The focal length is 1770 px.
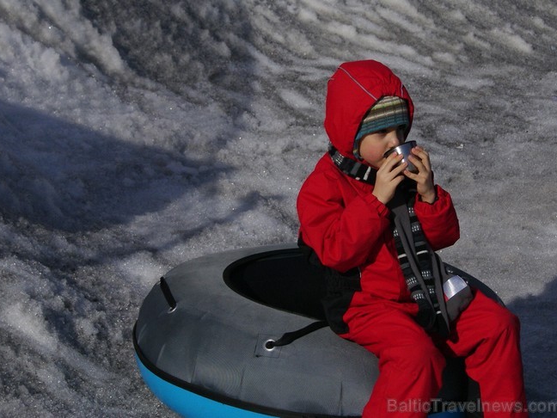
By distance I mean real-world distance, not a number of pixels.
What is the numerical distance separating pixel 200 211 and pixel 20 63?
2304 mm

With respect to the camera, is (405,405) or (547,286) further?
(547,286)

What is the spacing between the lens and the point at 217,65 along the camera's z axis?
14.8 m

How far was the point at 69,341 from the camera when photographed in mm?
7938

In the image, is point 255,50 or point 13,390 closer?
point 13,390

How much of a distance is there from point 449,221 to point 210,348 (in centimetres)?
97

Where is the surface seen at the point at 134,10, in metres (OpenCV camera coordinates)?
(-1.20, -1.65, 14.77)

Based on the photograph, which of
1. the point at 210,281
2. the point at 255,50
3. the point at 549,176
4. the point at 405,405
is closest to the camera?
the point at 405,405

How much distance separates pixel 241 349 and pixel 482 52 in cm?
1085

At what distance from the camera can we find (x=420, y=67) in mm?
15874

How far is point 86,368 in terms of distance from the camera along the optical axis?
766 centimetres

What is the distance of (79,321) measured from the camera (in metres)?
8.18

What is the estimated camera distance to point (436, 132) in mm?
13523

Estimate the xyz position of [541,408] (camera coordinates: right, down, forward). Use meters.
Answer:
(1.05, 0.79, 7.04)

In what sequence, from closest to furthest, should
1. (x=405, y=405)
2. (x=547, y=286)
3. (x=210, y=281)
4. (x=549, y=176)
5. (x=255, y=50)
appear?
(x=405, y=405)
(x=210, y=281)
(x=547, y=286)
(x=549, y=176)
(x=255, y=50)

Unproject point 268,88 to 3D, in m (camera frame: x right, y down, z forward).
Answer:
(-0.08, -0.99, 14.61)

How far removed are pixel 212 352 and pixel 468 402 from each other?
912mm

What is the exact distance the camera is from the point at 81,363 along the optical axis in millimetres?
7696

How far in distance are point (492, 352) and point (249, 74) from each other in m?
9.11

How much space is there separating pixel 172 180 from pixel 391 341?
19.0ft

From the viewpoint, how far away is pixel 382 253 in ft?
20.7

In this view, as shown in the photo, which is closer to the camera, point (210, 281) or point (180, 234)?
point (210, 281)

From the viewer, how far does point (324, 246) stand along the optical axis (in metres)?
6.15
